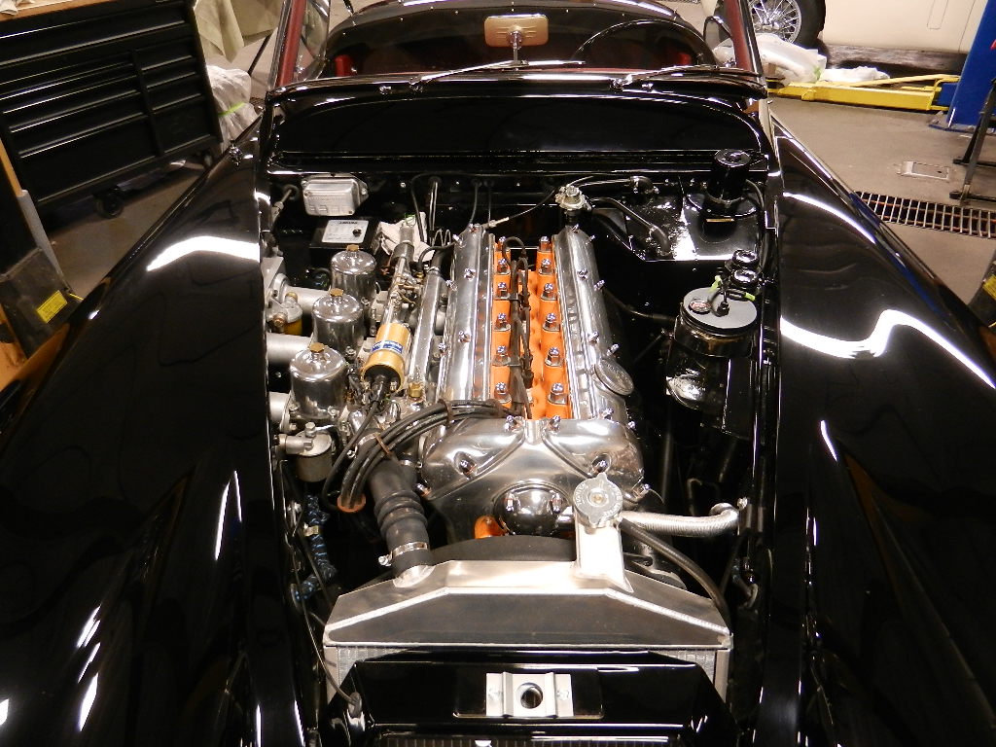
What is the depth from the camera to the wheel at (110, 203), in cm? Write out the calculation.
Edge pixels: (110, 187), (110, 219)
Real span parallel to the image plane ≈ 15.1 cm
Span in pixels = 219 - 187 = 32 px
Focal length ≈ 720 px
Distance = focal length · real span / span in pixels = 720 · 15.1 / 32 = 339.8 cm
